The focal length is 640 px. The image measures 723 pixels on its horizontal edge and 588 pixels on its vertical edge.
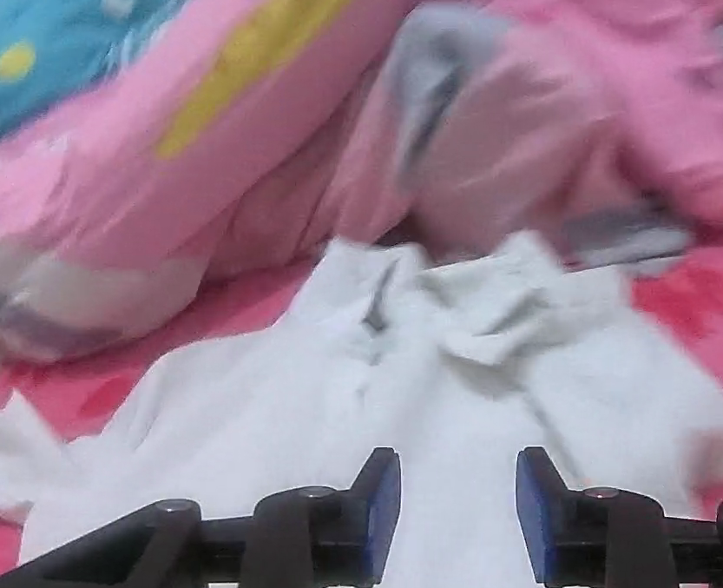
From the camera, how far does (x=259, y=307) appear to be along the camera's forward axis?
0.586 metres

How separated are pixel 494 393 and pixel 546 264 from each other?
113 mm

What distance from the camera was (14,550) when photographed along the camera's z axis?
15.28 inches

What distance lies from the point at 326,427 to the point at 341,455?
0.032 meters

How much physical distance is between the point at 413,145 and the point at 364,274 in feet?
0.375

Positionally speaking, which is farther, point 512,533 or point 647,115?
point 647,115

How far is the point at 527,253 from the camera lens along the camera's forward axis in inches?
18.00

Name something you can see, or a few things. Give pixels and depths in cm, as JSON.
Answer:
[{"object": "white shirt", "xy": [431, 400], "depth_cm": 39.7}, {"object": "pink quilt", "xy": [310, 62], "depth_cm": 54.4}]

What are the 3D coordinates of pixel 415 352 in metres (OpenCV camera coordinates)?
(0.037, 0.040, 0.443)

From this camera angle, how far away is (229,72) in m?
0.510

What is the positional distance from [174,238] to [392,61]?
0.238 metres

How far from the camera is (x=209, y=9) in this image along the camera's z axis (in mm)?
515

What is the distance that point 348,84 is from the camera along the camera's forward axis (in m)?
0.595

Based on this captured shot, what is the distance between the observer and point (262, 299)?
0.602 meters

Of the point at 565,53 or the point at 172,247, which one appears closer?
the point at 565,53

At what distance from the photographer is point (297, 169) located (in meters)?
0.603

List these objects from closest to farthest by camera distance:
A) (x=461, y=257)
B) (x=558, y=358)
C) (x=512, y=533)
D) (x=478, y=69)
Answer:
(x=512, y=533) → (x=558, y=358) → (x=478, y=69) → (x=461, y=257)

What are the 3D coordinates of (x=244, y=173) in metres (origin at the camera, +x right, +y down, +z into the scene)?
(-0.105, -0.106, 0.565)
